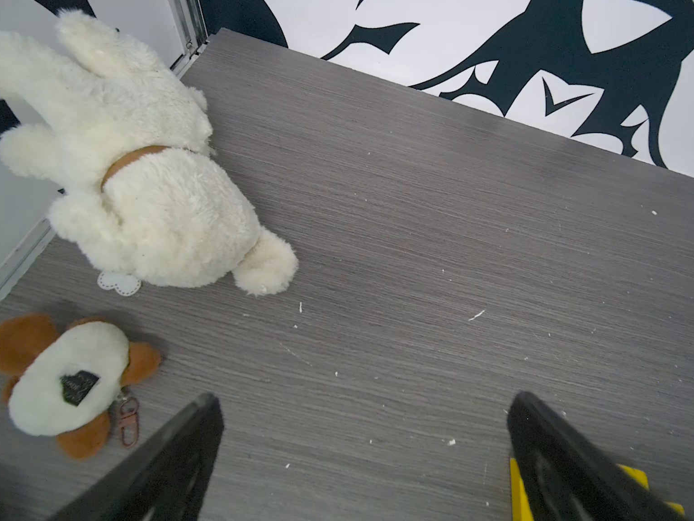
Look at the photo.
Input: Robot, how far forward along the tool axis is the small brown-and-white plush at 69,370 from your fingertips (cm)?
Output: 9.2cm
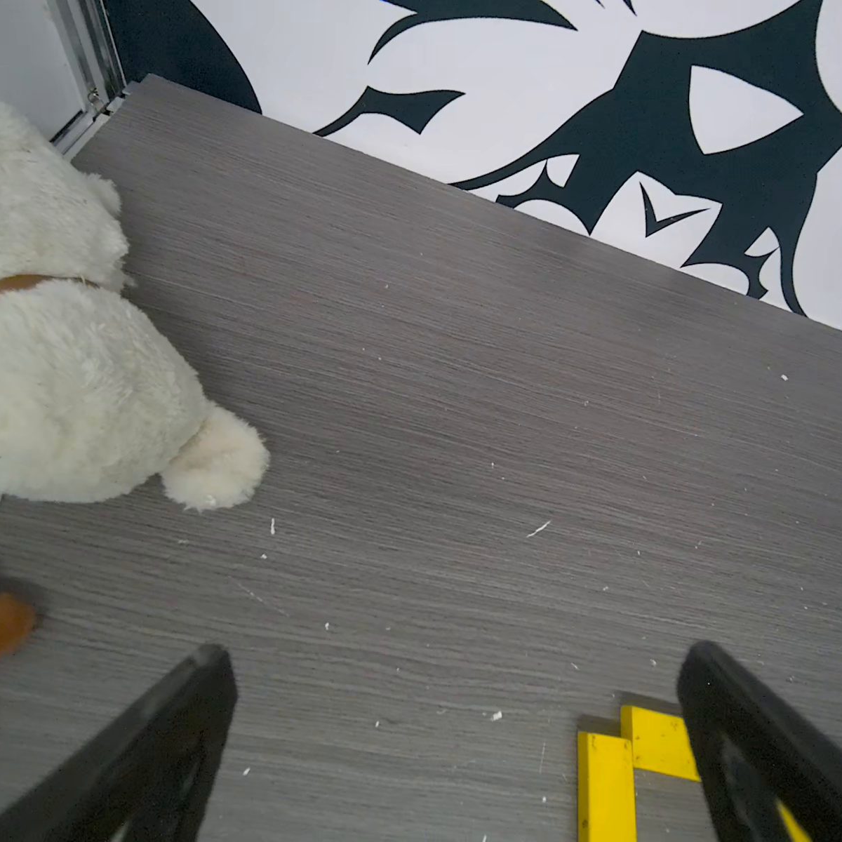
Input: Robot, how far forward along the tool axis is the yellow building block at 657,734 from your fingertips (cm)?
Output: 11.2cm
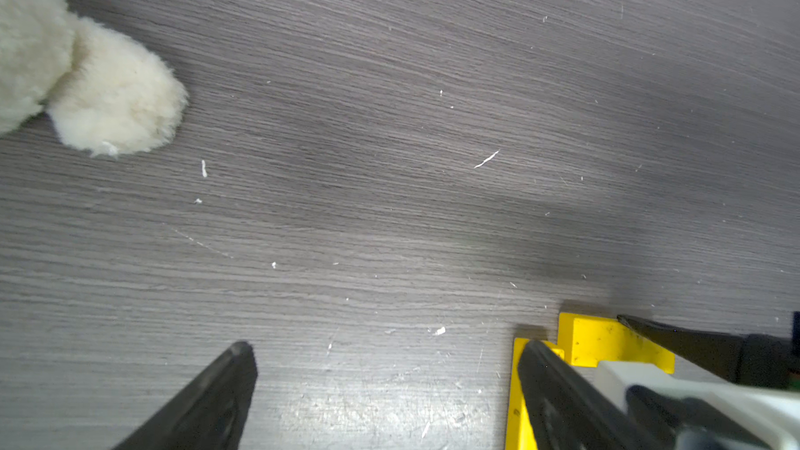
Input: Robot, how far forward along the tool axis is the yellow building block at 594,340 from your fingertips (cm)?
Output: 7.6cm
